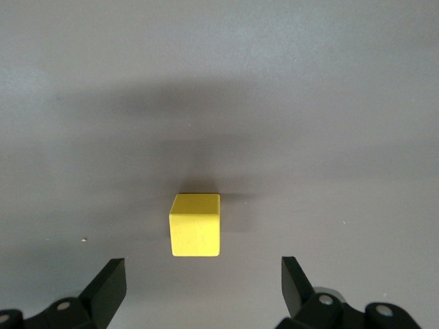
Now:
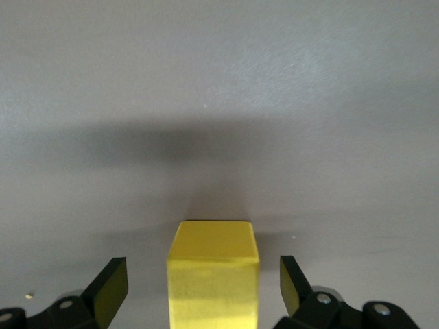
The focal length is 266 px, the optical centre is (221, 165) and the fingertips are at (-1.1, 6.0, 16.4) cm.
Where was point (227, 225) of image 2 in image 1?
[204, 195]
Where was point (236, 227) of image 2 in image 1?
[209, 196]
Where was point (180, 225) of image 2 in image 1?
[175, 197]
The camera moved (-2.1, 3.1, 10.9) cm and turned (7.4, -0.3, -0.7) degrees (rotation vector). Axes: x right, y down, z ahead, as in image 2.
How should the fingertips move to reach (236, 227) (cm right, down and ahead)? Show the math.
Same point in image 1: (209, 196)
Lens distortion: small
Corrected for the turn = (209, 196) rotated by (-7.4, 0.3, 0.7) degrees = (210, 231)
Parallax in x = 210 - 236 = -26 px
Pixels from centre = 210 - 221 = -11 px
Depth = (focal length * move right - pixels from centre * move ahead) / parallax = (266 * (-2.1) - (-11) * 10.9) / (-26) = (-558.6 - (-119.9)) / (-26) = -438.7 / (-26) = 16.9 cm
Right of the camera = (x - centre x) * depth / focal length = (236 - 221) * 16.9 / 266 = 1.0 cm
Down from the camera = (y - centre y) * depth / focal length = (227 - 165) * 16.9 / 266 = 3.9 cm
From the fingertips = (right, down, depth) - fingertips = (1.0, 3.9, 16.9) - (-1.1, 6.0, 16.4) = (2.1, -2.1, 0.5) cm
Between the fingers? no
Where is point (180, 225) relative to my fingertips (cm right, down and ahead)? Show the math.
Same point in image 1: (175, 197)
Lens distortion: small
Corrected for the turn = (175, 197) rotated by (-7.4, 0.3, 0.7) degrees = (175, 232)
Parallax in y = 232 - 225 = 7 px, too small to triangulate
Depth ≈ 17.8 cm
Right of the camera = (x - centre x) * depth / focal length = (180 - 221) * 17.8 / 266 = -2.7 cm
Down from the camera = (y - centre y) * depth / focal length = (225 - 165) * 17.8 / 266 = 4.0 cm
From the fingertips = (right, down, depth) - fingertips = (-2.7, 4.0, 17.8) - (-1.1, 6.0, 16.4) = (-1.6, -2.0, 1.4) cm
Between the fingers? no
